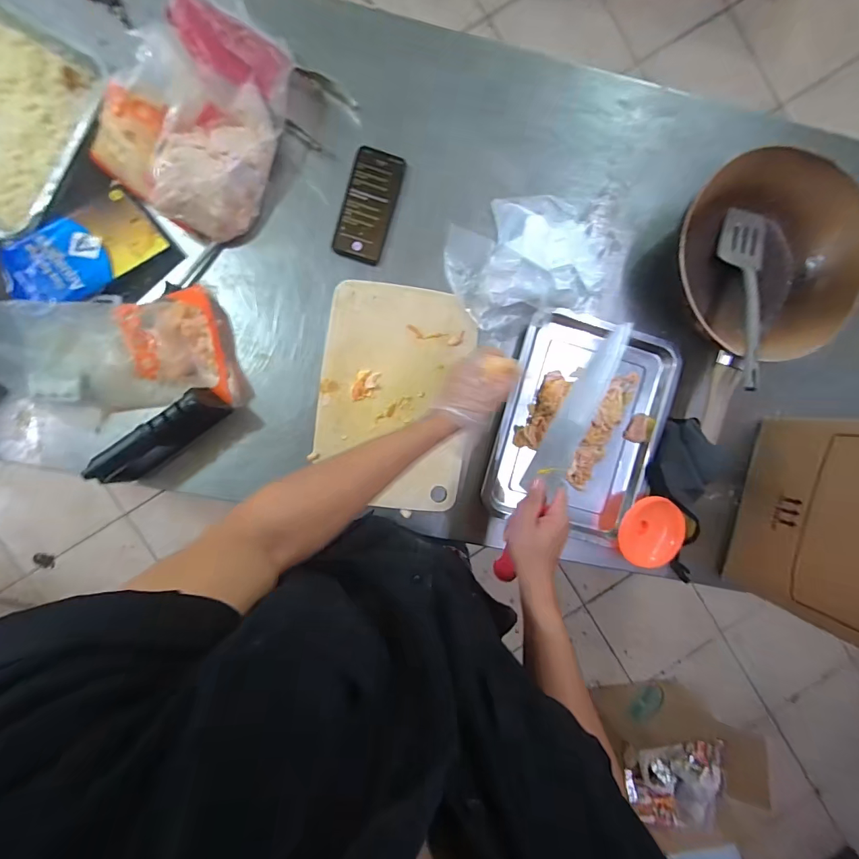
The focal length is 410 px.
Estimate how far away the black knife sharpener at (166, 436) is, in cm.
58.8
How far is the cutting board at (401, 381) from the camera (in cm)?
64.8
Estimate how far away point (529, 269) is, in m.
0.594
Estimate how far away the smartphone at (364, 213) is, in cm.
63.8
